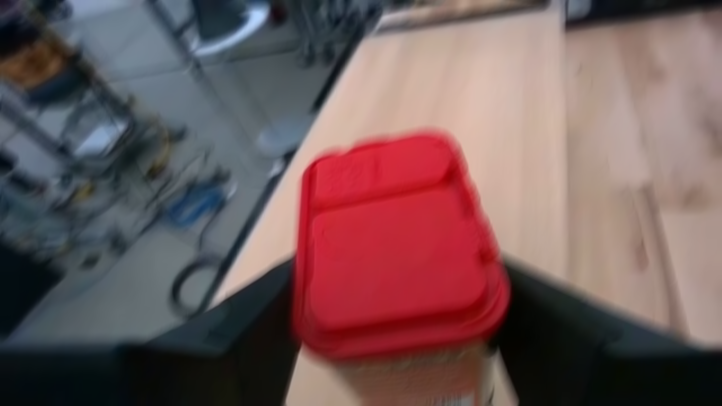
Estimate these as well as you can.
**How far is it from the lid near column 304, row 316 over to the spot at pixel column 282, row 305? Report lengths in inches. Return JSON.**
{"value_in": 0.3}

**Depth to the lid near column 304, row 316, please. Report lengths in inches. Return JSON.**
{"value_in": 3.3}

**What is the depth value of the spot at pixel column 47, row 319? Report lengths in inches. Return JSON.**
{"value_in": 71.1}

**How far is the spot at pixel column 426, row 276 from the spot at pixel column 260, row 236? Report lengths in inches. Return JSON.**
{"value_in": 7.6}

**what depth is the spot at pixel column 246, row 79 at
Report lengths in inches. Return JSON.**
{"value_in": 115.2}

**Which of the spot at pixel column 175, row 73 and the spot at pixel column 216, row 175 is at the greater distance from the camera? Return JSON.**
{"value": "spot at pixel column 175, row 73"}

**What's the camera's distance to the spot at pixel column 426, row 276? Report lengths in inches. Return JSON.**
{"value_in": 3.2}

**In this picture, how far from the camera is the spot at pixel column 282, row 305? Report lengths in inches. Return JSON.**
{"value_in": 3.0}

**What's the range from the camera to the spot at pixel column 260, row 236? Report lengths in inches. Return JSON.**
{"value_in": 10.0}

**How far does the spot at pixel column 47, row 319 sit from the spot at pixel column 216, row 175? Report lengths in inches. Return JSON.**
{"value_in": 42.8}

